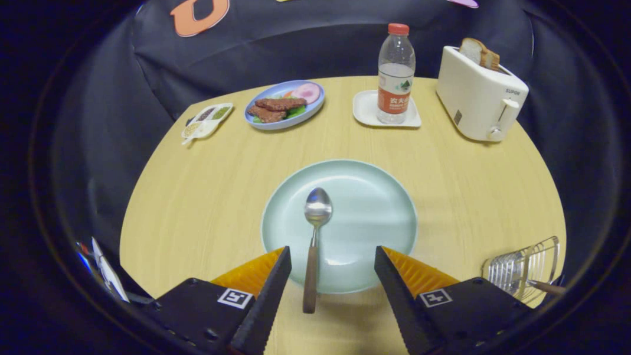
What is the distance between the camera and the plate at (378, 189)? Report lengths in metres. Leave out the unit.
0.267
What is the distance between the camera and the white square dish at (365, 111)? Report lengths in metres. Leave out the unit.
0.385
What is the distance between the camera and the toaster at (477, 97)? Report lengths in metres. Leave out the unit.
0.202
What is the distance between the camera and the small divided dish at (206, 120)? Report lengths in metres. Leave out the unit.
0.482
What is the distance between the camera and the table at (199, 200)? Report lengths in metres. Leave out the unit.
0.335
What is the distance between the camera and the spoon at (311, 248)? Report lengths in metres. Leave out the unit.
0.216
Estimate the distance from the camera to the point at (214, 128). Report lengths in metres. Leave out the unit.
0.453
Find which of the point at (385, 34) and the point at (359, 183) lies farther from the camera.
point at (385, 34)
